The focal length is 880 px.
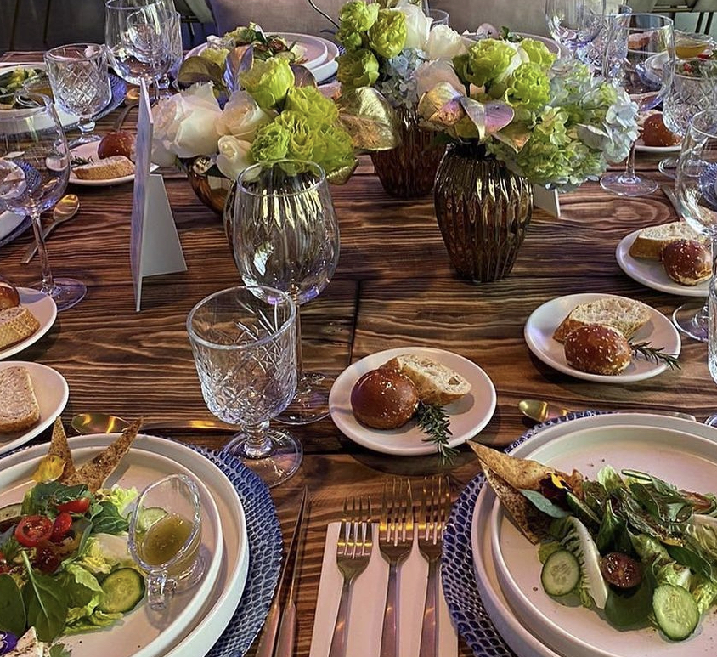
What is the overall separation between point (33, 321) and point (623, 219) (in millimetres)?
956

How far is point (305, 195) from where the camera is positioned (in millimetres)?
1084

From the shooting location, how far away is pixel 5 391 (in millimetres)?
1127

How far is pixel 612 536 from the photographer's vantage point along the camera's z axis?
0.80 m

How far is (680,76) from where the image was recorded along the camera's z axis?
4.65 feet

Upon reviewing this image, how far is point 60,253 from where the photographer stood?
150 centimetres

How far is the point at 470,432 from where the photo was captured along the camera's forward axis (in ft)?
3.32

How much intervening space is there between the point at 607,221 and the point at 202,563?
95 cm

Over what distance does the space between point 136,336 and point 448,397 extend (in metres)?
0.49

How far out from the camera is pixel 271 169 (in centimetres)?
111

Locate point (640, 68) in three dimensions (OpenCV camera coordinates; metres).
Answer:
(0.52, -0.48, 1.57)

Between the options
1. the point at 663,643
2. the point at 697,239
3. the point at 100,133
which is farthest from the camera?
the point at 100,133

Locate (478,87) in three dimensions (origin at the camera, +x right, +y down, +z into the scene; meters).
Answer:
(0.16, -0.33, 1.18)

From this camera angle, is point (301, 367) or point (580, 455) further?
point (301, 367)

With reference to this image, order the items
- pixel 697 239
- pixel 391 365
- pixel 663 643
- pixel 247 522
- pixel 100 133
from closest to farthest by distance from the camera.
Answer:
pixel 663 643 < pixel 247 522 < pixel 391 365 < pixel 697 239 < pixel 100 133

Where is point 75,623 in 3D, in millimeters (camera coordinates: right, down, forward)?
(-250, 261, 803)

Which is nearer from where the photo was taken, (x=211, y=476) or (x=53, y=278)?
(x=211, y=476)

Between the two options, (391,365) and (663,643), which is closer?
(663,643)

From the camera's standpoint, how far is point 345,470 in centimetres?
101

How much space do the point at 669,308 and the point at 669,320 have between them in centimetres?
8

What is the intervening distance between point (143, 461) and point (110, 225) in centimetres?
70

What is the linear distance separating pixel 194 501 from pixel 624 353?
568 millimetres

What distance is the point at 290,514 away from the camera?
950mm
